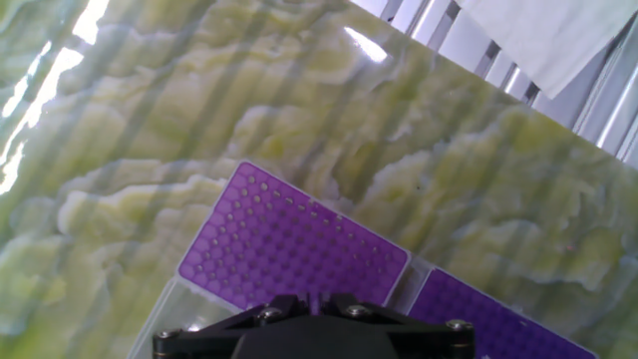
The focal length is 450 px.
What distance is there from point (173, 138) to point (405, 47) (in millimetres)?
178

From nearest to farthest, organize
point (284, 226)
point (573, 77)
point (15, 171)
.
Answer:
point (284, 226) < point (15, 171) < point (573, 77)

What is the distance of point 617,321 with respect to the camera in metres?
0.331

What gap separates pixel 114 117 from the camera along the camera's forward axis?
1.035 feet

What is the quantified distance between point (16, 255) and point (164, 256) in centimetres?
10.0

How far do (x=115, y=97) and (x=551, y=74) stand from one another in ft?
1.032

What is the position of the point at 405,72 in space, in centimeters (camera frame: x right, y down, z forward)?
(6.0, -7.5, 32.7)

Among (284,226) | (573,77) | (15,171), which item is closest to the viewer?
(284,226)

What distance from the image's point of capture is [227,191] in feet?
0.901

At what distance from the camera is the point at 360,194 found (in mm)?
324

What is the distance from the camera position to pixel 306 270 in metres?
0.275

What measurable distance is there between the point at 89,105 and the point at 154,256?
115 mm

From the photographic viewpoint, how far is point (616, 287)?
331 millimetres

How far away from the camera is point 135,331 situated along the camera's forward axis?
0.313 m

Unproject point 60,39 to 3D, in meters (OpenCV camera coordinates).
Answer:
(-0.182, -0.095, 0.314)

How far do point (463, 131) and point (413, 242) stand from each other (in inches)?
3.50

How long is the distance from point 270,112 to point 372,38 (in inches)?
3.58

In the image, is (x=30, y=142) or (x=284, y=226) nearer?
(x=284, y=226)

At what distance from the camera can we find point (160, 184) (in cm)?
31.6

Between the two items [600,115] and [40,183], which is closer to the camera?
[40,183]

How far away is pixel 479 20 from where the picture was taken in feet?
1.084

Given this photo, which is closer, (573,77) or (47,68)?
(47,68)

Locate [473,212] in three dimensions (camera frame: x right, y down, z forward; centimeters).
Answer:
(11.0, 2.7, 32.7)
